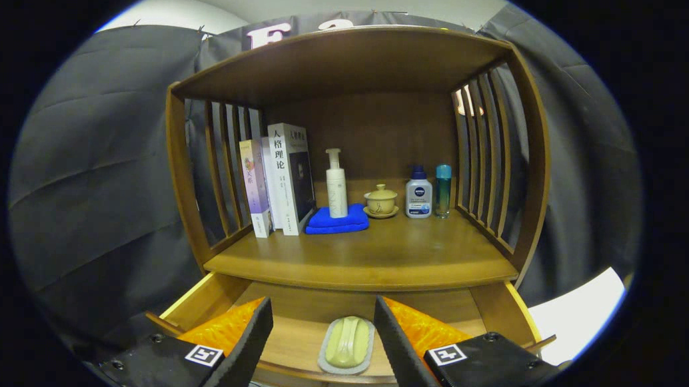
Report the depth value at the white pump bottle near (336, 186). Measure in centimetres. Around 49.4 centimetres
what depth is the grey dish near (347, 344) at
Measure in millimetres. Around 221 millimetres
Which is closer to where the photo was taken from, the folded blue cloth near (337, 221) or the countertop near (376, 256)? The countertop
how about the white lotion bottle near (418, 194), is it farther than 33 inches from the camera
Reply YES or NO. NO
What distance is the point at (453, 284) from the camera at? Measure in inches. Around 9.5 inches
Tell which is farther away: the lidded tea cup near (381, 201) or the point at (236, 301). The lidded tea cup near (381, 201)
